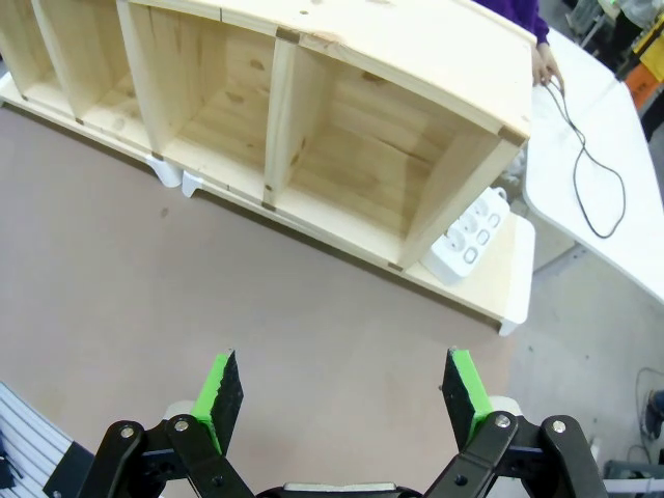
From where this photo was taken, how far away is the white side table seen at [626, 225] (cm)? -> I'd say 77.0 cm.
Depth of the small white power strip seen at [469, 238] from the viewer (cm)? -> The depth is 51.0 cm.
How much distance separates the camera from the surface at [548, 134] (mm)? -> Roughly 829 mm.
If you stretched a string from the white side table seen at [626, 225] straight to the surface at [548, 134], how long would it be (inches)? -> About 12.6 in.
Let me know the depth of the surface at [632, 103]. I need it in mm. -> About 1137 mm.
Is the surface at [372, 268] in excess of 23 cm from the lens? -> yes
